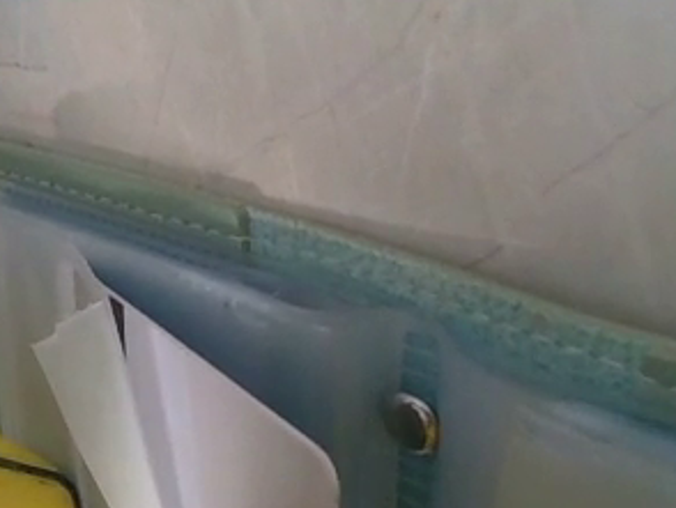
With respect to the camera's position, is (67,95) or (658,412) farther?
(67,95)

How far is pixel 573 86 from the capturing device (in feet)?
0.238

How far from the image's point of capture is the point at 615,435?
0.076 m

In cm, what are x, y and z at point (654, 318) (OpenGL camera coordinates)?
(2.5, -0.5, -7.4)

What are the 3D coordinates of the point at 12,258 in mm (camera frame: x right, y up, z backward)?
(-45, -1, -122)

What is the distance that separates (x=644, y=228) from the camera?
2.85 inches

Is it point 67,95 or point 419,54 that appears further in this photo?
point 67,95

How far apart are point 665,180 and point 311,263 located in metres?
0.035

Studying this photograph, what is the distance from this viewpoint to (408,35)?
0.080 metres

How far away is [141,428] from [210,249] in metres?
0.022

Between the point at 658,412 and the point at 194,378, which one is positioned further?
the point at 194,378

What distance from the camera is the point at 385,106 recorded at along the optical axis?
0.274ft

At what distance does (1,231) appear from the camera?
4.85 inches

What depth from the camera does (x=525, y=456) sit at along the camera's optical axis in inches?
3.21

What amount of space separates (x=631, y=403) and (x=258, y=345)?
3.7 centimetres

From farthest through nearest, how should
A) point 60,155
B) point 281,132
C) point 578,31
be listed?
point 60,155 > point 281,132 > point 578,31

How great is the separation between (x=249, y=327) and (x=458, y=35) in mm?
36

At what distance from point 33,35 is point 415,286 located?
60mm

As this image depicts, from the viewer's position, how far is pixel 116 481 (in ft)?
0.353

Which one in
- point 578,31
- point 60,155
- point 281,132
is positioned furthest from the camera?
point 60,155

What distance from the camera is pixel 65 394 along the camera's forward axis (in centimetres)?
11.0

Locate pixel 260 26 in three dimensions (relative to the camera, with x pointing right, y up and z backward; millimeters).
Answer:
(-8, 22, -89)

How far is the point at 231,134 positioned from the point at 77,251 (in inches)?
1.12
